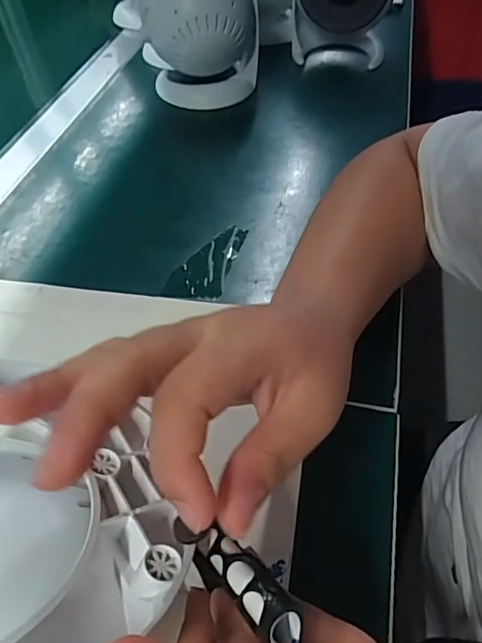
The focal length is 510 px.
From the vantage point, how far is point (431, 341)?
2.612 feet

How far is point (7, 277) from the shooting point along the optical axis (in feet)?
1.302

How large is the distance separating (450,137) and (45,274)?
30.0 cm

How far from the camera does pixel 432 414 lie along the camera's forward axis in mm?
869

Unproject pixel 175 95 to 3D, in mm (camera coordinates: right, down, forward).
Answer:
(-72, -249, 558)

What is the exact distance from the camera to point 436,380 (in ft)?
2.753

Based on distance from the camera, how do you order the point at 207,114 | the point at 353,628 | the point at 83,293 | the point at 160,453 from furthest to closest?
the point at 207,114 > the point at 83,293 > the point at 353,628 > the point at 160,453

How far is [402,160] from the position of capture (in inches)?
12.21

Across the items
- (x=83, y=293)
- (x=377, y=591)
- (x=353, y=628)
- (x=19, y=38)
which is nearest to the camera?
(x=353, y=628)

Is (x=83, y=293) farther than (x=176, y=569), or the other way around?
(x=83, y=293)

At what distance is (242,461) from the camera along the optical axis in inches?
6.44

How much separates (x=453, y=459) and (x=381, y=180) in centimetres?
22.8

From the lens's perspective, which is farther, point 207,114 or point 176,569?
point 207,114

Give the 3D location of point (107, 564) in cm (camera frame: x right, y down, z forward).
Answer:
(-4.2, 7.6, 16.3)

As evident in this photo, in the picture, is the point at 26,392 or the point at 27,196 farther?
the point at 27,196

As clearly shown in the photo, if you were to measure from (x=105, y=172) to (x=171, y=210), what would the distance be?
97mm

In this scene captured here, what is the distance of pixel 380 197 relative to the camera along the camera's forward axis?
11.49 inches

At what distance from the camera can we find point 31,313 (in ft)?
1.214

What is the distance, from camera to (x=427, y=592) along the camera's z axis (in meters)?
0.369

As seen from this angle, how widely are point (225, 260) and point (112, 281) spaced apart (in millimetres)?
88

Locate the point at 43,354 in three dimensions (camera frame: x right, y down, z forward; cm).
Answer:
(-13.3, 2.2, 34.8)

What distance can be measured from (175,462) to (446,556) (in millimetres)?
292

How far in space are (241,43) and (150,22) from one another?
91mm
